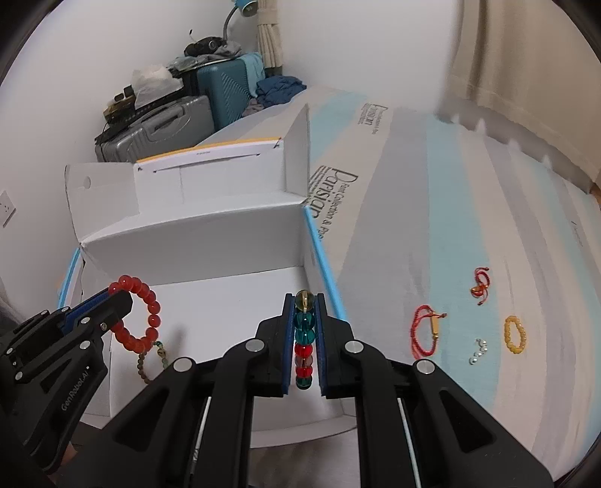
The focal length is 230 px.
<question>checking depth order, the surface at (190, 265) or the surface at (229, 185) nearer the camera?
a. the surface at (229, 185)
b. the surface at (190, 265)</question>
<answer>b</answer>
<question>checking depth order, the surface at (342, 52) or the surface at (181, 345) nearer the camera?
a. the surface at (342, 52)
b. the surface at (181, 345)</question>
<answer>b</answer>
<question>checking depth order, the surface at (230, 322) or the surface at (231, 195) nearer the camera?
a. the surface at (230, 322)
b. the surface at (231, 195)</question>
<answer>a</answer>
